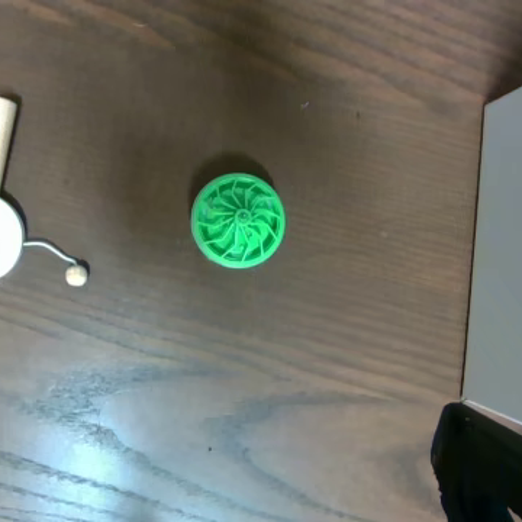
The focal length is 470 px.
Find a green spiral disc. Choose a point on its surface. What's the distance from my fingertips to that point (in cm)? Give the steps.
Where the fingertips would meet: at (197, 429), depth ≈ 9.5 cm
Green spiral disc: at (238, 215), depth ≈ 25.1 cm
Forward = object depth − fingertip depth = 25.1 − 9.5 = 15.6 cm
Right of the fingertips ≈ 2.0 cm
Down from the fingertips ≈ -5.9 cm
Total distance = √(forward² + right² + down²) = √(15.6² + 2.0² + (-5.9)²) = 16.8 cm
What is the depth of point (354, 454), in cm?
28.4
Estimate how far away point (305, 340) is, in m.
0.283
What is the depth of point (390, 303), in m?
0.288
